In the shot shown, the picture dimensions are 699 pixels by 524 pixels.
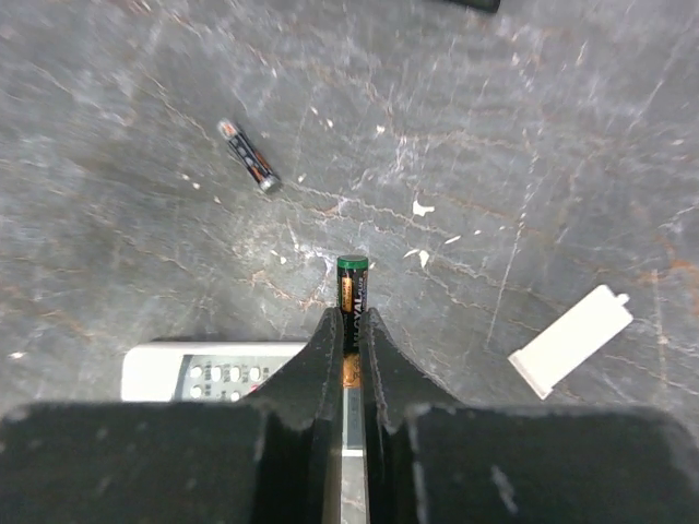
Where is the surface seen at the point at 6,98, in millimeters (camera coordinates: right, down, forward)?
(-186, -89, 258)

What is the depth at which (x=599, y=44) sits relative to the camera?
0.784ft

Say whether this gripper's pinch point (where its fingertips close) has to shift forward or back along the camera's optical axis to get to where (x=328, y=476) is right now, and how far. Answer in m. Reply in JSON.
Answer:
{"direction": "back", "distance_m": 0.097}

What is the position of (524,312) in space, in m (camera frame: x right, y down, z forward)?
(0.089, 0.026, 0.237)

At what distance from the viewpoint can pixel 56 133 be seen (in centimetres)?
25.5

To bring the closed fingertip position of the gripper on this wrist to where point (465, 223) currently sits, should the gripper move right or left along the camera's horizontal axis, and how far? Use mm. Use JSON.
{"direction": "right", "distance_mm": 58}

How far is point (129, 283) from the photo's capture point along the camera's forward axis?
25.0 centimetres

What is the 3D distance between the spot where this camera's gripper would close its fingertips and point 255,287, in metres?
0.109

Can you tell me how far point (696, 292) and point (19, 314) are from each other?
35.2cm

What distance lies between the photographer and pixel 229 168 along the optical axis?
249mm

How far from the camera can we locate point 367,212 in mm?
244

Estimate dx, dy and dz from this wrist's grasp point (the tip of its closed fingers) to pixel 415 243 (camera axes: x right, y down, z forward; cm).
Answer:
(3.3, -2.6, 9.2)

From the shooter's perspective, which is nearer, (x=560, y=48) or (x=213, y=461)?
(x=213, y=461)

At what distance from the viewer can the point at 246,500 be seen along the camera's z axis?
1.20 inches

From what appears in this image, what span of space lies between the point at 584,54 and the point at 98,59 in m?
0.256

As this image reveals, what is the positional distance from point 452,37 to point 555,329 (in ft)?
0.521

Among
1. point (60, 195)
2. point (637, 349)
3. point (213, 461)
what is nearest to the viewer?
point (213, 461)

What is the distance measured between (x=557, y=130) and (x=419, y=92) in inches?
2.88

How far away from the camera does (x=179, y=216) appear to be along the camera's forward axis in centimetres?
25.0

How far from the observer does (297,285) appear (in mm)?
245

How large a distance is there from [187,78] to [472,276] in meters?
0.183

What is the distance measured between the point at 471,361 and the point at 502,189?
0.293 ft

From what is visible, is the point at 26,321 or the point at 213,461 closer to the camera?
the point at 213,461

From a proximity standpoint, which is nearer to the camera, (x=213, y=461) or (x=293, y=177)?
(x=213, y=461)

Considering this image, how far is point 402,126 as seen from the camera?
0.800 feet

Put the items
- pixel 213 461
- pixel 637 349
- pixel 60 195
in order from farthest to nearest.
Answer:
pixel 60 195 → pixel 637 349 → pixel 213 461

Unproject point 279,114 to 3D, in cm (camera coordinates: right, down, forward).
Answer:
(-3.7, -7.7, 24.8)
